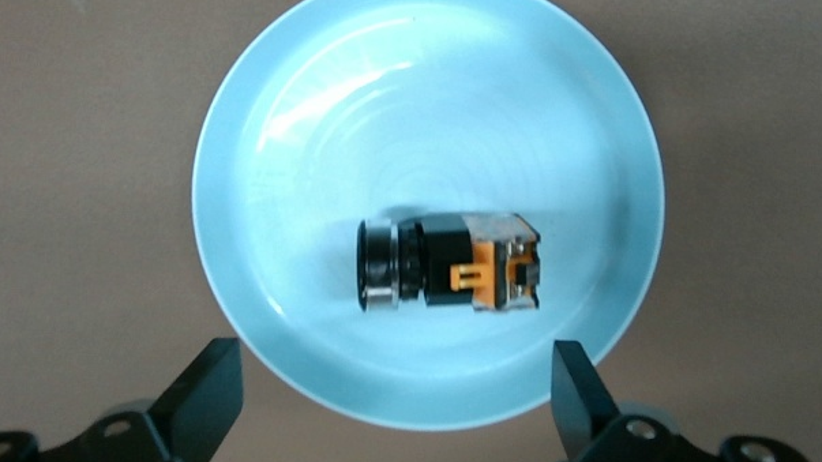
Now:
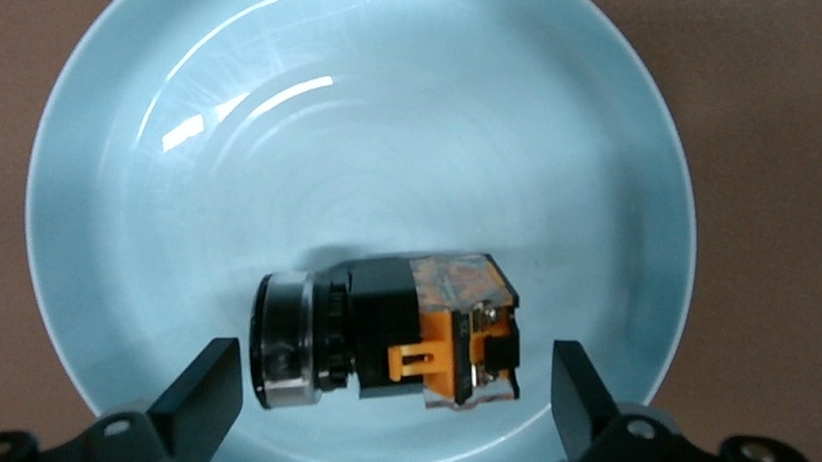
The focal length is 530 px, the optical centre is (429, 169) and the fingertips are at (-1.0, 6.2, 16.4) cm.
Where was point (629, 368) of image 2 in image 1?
[615, 299]
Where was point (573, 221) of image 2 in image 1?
[579, 194]
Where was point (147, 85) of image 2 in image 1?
[275, 87]
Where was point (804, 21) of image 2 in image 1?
[746, 51]
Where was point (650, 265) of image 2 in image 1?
[633, 227]
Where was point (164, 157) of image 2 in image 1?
[283, 138]
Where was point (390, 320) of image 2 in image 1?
[452, 247]
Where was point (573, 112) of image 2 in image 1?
[581, 116]
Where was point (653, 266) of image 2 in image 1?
[635, 228]
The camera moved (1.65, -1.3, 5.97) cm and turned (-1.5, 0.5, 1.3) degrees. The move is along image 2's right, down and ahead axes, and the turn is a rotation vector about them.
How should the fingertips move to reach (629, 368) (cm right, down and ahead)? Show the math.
Match in image 1: (615, 299)
Lens distortion: small
Without the rotation = (615, 299) rotated by (1.5, -0.5, -1.3) degrees = (611, 280)
Shift in y = 280 - 368 = -88 px
Pixels from centre = 280 - 169 = 111 px
Depth = (focal length * move down - pixels from centre * move ahead) / shift = (530 * (-1.3) - 111 * 5.97) / (-88) = (-689 - 662.67) / (-88) = -1351.67 / (-88) = 15.4 cm
Right of the camera = (x - centre x) * depth / focal length = (629 - 429) * 15.4 / 530 = 5.8 cm
Down from the camera = (y - centre y) * depth / focal length = (368 - 169) * 15.4 / 530 = 5.8 cm
From the fingertips = (right, down, depth) - fingertips = (5.8, 5.8, 15.4) - (-1.0, 6.2, 16.4) = (6.8, -0.4, -1.0) cm
Between the fingers? no
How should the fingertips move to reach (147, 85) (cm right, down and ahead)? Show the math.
Match in image 1: (275, 87)
Lens distortion: small
Without the rotation = (275, 87) rotated by (1.5, -0.5, -1.3) degrees = (267, 76)
Shift in x = 267 - 147 = 120 px
Pixels from centre = 267 - 429 = -162 px
Depth = (focal length * move right - pixels from centre * move ahead) / shift = (530 * 1.65 - (-162) * 5.97) / 120 = (874.5 - (-967.14)) / 120 = 1841.64 / 120 = 15.3 cm
Right of the camera = (x - centre x) * depth / focal length = (147 - 429) * 15.3 / 530 = -8.1 cm
Down from the camera = (y - centre y) * depth / focal length = (85 - 169) * 15.3 / 530 = -2.4 cm
From the fingertips = (right, down, depth) - fingertips = (-8.1, -2.4, 15.3) - (-1.0, 6.2, 16.4) = (-7.1, -8.6, -1.1) cm
Between the fingers? no
